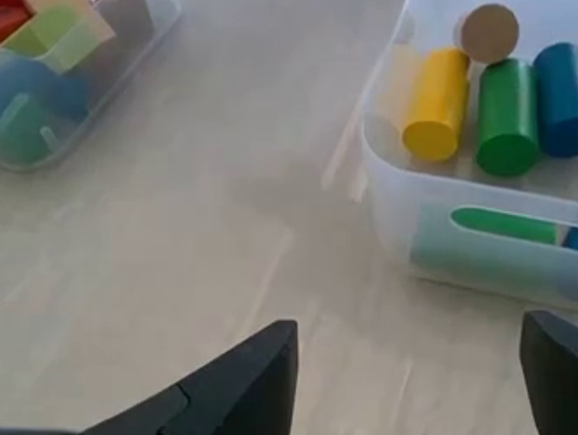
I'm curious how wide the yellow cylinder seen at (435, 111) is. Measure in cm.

2.8

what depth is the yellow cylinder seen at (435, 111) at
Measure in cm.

28.6

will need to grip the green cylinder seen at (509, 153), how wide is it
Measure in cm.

2.7

